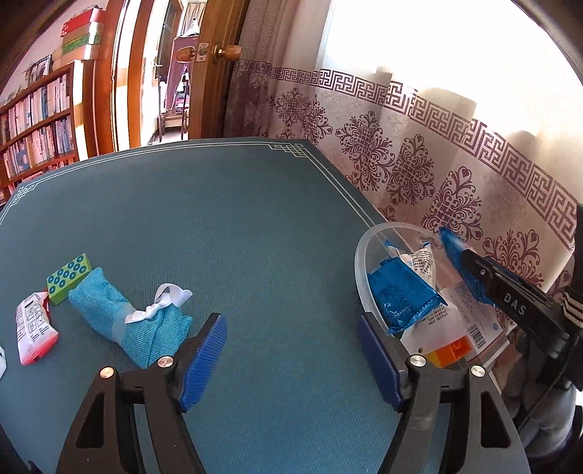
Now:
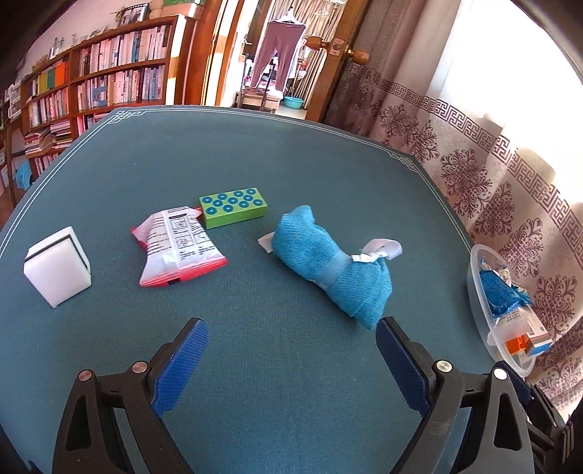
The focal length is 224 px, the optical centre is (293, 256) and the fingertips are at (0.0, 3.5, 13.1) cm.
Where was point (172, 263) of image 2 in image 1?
[30, 345]
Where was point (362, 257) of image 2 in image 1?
[137, 315]
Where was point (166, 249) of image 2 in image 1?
[24, 335]
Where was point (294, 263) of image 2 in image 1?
[96, 329]
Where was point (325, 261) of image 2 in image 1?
[110, 326]
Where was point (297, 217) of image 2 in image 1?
[79, 289]
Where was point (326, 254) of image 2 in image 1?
[109, 318]
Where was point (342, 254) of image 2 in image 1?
[123, 314]
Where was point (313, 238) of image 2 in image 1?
[92, 306]
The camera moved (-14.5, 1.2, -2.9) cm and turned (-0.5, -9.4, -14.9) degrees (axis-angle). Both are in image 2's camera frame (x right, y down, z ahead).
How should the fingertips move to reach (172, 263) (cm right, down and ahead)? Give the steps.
Match in image 1: (30, 345)
Lens distortion: too large to triangulate
Estimated depth: about 14.0 cm
Right of the camera: about -8.4 cm
Down from the camera: about 0.5 cm
Offset = (right, down, depth) - fingertips = (-8.4, 0.5, 14.0) - (0.0, 3.5, 13.1) = (-8.4, -3.0, 0.9) cm
Is that point where the fingertips would close? no
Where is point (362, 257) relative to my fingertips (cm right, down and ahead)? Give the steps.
Match in image 1: (137, 315)
Lens distortion: too large to triangulate
Estimated depth: about 16.4 cm
Right of the camera: about 5.3 cm
Down from the camera: about 0.1 cm
Offset = (right, down, depth) - fingertips = (5.3, 0.1, 16.4) - (0.0, 3.5, 13.1) = (5.3, -3.4, 3.3) cm
Is that point where the fingertips would close? no
